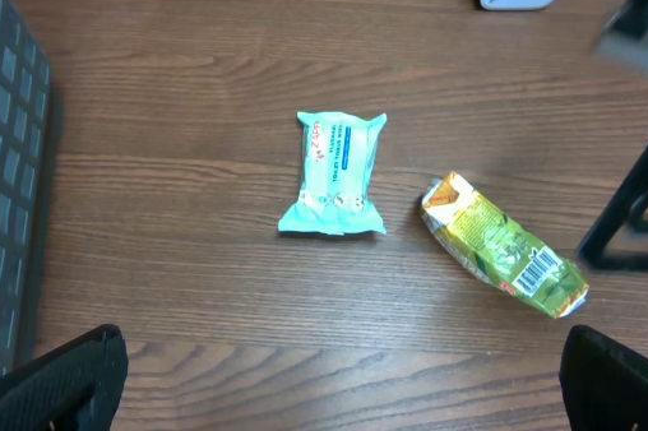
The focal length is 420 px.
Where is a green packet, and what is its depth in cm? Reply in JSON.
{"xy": [498, 250], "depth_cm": 30.9}
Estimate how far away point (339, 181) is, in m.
0.348
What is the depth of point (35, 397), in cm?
6.8
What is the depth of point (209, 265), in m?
0.345
